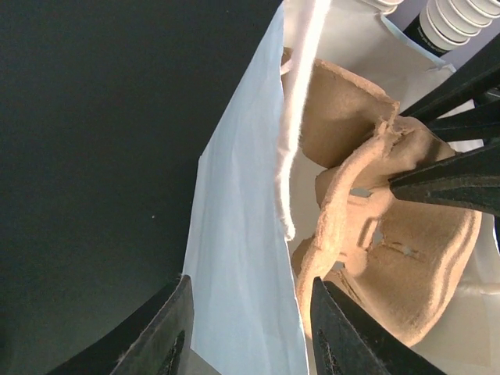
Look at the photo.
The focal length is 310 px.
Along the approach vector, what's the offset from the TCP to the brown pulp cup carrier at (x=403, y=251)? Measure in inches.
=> That'd be 2.6 inches.
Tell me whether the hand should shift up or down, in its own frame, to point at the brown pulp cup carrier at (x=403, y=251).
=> It's down in the gripper's frame.
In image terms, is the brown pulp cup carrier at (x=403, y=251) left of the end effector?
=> no
